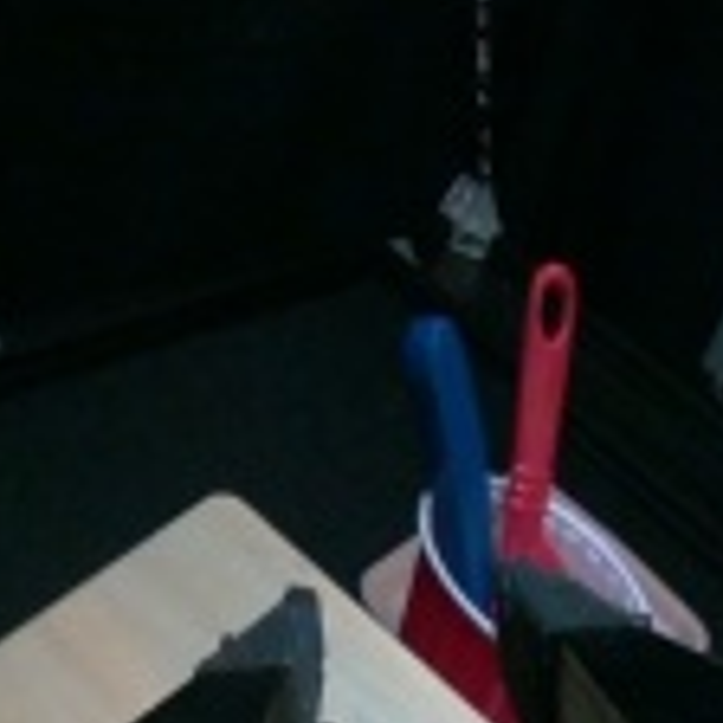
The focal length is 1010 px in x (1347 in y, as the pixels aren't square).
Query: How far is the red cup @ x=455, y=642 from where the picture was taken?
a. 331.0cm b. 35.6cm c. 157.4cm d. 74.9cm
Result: b.
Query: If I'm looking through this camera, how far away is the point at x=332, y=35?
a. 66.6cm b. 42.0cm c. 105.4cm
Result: a.
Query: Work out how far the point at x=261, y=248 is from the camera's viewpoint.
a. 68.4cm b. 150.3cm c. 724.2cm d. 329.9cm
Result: a.
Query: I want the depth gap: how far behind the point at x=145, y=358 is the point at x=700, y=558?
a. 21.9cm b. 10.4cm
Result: b.
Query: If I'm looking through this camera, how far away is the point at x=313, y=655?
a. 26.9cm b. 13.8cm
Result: b.
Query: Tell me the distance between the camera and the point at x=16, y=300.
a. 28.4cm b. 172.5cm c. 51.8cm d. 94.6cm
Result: c.
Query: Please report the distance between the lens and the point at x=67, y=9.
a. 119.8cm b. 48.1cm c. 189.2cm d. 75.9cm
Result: b.
